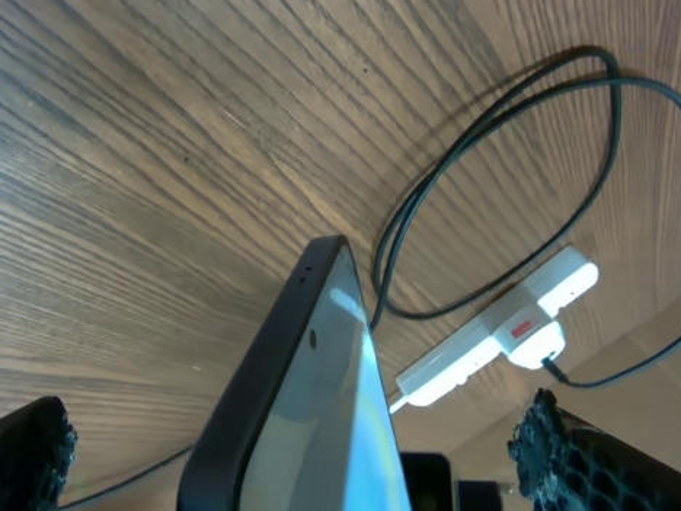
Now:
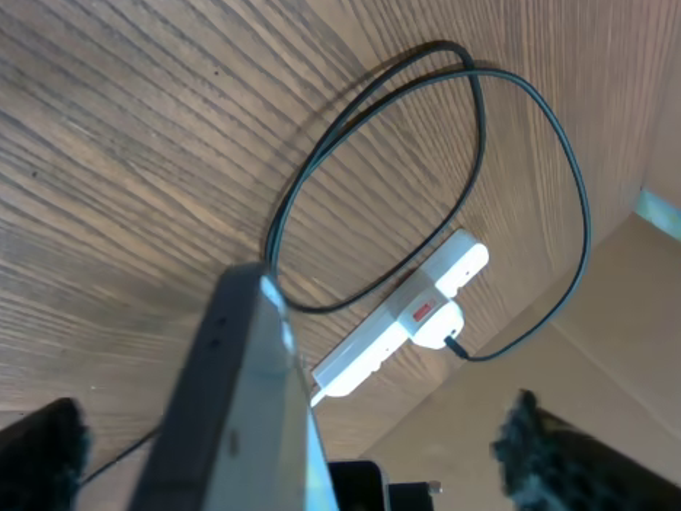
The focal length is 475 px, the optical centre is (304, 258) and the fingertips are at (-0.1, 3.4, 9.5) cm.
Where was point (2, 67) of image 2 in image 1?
[178, 56]
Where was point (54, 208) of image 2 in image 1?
[197, 194]
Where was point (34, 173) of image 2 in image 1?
[186, 159]
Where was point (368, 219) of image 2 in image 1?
[480, 228]
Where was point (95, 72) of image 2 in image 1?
[257, 64]
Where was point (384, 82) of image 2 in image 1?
[525, 87]
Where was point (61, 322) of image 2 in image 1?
[181, 302]
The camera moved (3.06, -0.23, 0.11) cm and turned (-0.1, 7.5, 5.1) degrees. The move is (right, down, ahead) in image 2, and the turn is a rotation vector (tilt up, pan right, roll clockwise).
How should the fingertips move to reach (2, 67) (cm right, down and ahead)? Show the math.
In image 1: (178, 56)
Lens distortion: small
With the camera's turn undone = (178, 56) rotated by (0.1, -7.5, -5.1) degrees = (90, 61)
Disparity in x = 90 - 2 = 88 px
Pixels from centre = 90 - 304 = -214 px
Depth = (focal length * move right - pixels from centre * move ahead) / disparity = (475 * 3.06 - (-214) * 0.11) / 88 = (1453.5 - (-23.54)) / 88 = 1477.04 / 88 = 16.8 cm
Right of the camera ≈ -10.9 cm
Down from the camera ≈ -6.8 cm
From the fingertips = (right, down, depth) - fingertips = (-10.9, -6.8, 16.8) - (-0.1, 3.4, 9.5) = (-10.8, -10.2, 7.3) cm
Is that point where the fingertips would close? no
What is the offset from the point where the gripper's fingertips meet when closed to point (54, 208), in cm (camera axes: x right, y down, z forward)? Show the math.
In image 1: (197, 194)
Lens distortion: small
With the camera's turn undone = (197, 194) rotated by (0.1, -7.5, -5.1) degrees = (124, 204)
Disparity in x = 124 - 54 = 70 px
Pixels from centre = 124 - 304 = -180 px
Depth = (focal length * move right - pixels from centre * move ahead) / disparity = (475 * 3.06 - (-180) * 0.11) / 70 = (1453.5 - (-19.8)) / 70 = 1473.3 / 70 = 21.0 cm
Right of the camera = (x - centre x) * depth / focal length = (54 - 304) * 21.0 / 475 = -11.1 cm
Down from the camera = (y - centre y) * depth / focal length = (208 - 258) * 21.0 / 475 = -2.2 cm
From the fingertips = (right, down, depth) - fingertips = (-11.1, -2.2, 21.0) - (-0.1, 3.4, 9.5) = (-11.0, -5.6, 11.5) cm
Is that point where the fingertips would close? no
